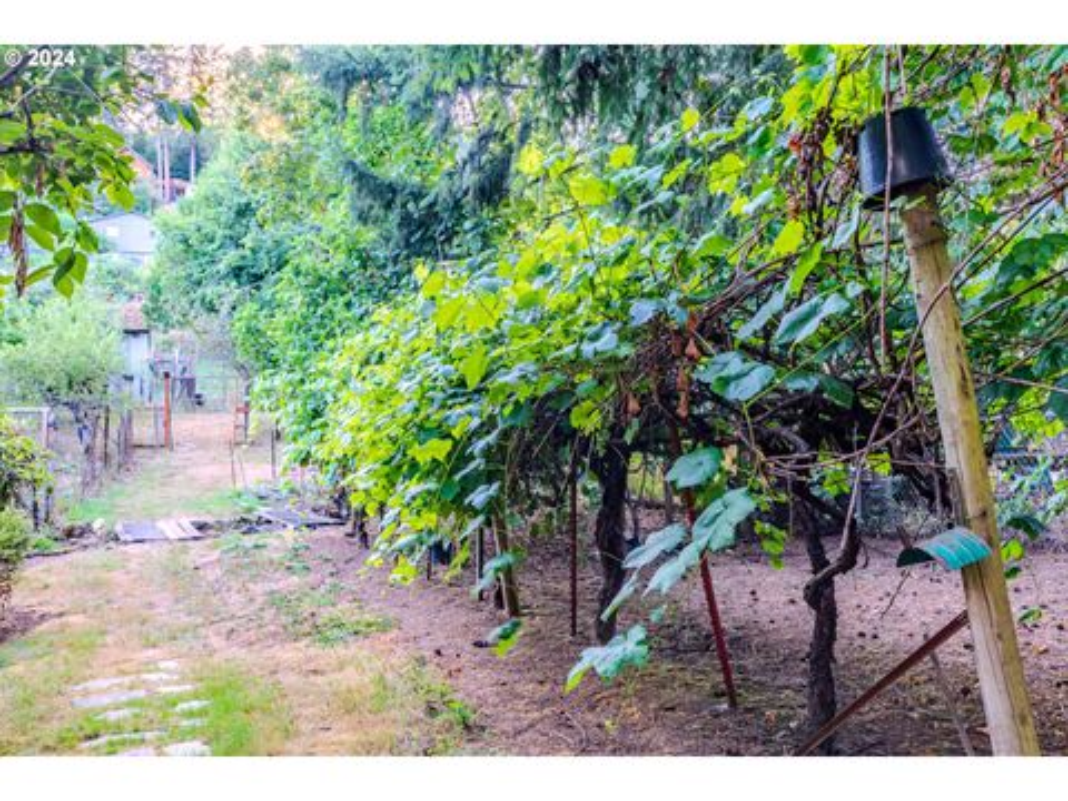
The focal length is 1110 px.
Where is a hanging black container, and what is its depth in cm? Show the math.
Location: (906, 156)
Edge pixels: (864, 203), (926, 116)
Size in the image = sqrt((926 - 864)**2 + (203 - 116)**2) = 107 px
Actual size ~ 25.5 cm
Depth = focal length * actual size / size in the image = 1110 * 25.5 / 107 = 264.5 cm
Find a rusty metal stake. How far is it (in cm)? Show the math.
Location: (884, 684)
Edge pixels: (797, 755), (966, 615)
Size in the image = sqrt((966 - 797)**2 + (755 - 615)**2) = 219 px
Actual size ~ 57.7 cm
Depth = focal length * actual size / size in the image = 1110 * 57.7 / 219 = 292.5 cm
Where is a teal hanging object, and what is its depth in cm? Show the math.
Location: (946, 550)
Edge pixels: (897, 557), (989, 546)
Size in the image = sqrt((989 - 897)**2 + (557 - 546)**2) = 93 px
Actual size ~ 20.5 cm
Depth = focal length * actual size / size in the image = 1110 * 20.5 / 93 = 244.7 cm
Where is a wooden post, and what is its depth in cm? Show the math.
Location: (968, 481)
Edge pixels: (920, 192), (1017, 753)
Size in the image = sqrt((1017 - 920)**2 + (753 - 192)**2) = 569 px
Actual size ~ 132.7 cm
Depth = focal length * actual size / size in the image = 1110 * 132.7 / 569 = 258.9 cm
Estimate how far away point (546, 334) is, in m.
3.406
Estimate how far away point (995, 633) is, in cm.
255.4
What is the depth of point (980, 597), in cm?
256.8
